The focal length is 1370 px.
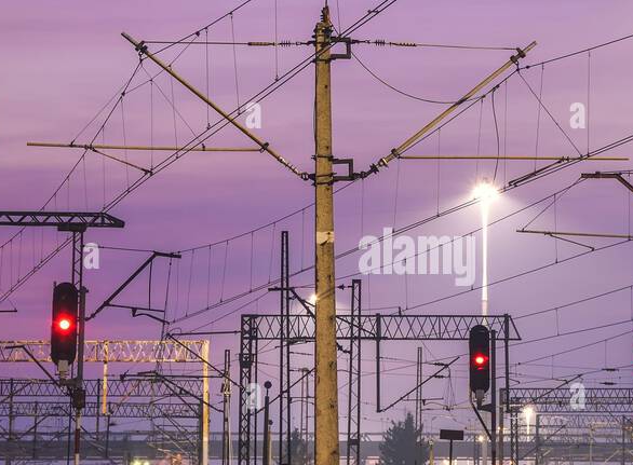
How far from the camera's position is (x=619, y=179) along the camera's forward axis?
26.0m

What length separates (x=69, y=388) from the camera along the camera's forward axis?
35075 mm

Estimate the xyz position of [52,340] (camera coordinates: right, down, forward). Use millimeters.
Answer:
(-5326, 2196, 28060)

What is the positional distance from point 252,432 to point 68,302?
2520 cm

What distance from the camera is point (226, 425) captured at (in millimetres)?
60860

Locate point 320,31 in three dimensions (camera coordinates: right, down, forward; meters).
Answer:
(0.09, -4.18, 28.89)

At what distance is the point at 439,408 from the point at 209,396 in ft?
55.0

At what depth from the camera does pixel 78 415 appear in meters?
37.7

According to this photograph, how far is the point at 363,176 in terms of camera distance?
27.8m

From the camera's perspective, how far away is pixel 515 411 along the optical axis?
53.8m

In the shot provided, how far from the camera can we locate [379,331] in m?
65.4

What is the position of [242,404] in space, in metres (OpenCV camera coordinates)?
(-2.83, 6.59, 52.57)

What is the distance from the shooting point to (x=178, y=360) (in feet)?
263

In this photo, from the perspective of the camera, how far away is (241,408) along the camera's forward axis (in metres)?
53.1
